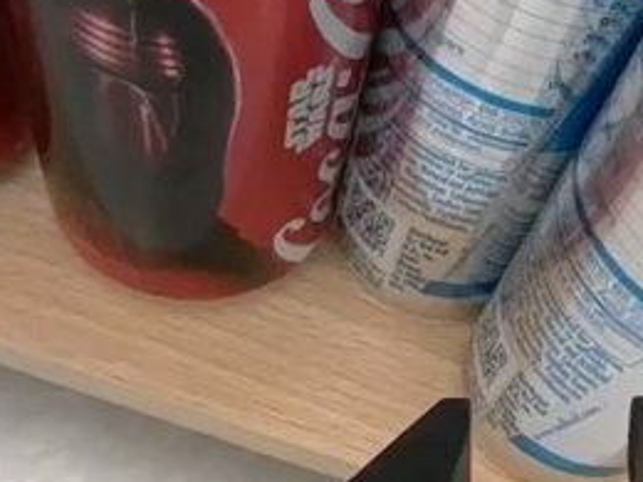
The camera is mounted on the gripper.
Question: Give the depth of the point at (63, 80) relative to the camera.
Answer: About 13.8 cm.

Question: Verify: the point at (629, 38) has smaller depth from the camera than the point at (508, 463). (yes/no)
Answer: Yes.

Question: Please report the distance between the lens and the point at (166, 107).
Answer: About 13.4 cm.

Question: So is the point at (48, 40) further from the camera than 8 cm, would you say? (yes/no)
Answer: Yes.

